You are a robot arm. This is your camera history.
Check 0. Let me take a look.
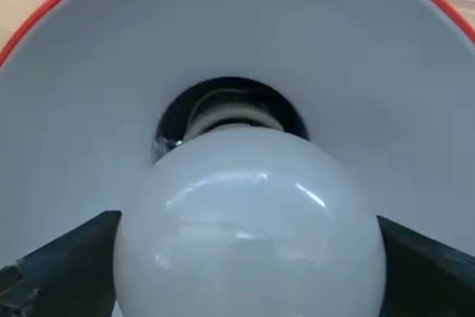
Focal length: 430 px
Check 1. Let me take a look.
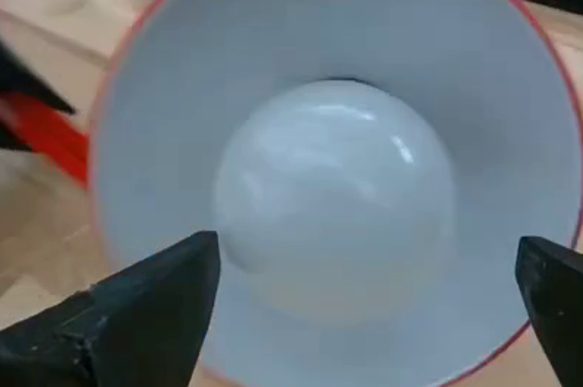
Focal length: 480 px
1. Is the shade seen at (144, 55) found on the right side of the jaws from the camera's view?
Nope.
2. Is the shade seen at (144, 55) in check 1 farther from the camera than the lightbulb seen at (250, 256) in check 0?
Yep.
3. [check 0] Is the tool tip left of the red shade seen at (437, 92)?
Yep.
